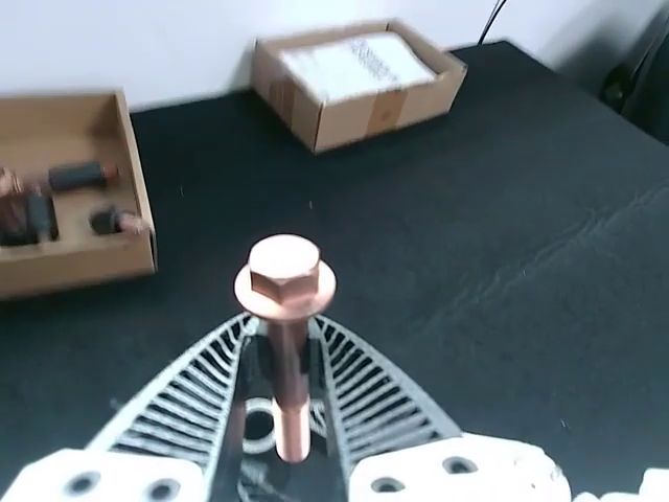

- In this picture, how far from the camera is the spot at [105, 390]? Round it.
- 31 cm
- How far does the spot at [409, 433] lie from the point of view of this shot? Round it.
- 9 cm
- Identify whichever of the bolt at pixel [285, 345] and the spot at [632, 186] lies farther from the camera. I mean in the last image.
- The spot at [632, 186]
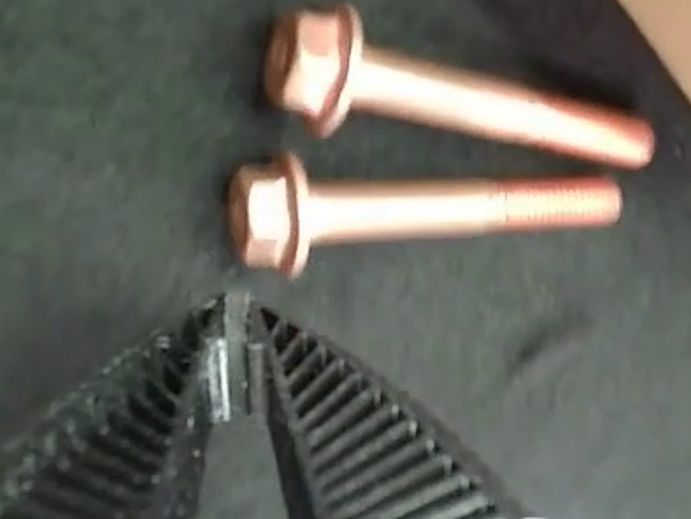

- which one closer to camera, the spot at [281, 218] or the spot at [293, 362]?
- The spot at [293, 362]
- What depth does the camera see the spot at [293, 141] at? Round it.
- 15 cm
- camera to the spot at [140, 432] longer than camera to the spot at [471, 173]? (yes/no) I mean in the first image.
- No
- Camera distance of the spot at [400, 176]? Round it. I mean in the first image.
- 57 cm
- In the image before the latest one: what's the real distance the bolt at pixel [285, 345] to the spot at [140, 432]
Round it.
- 4 cm
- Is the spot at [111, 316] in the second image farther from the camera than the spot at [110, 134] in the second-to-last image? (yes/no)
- No
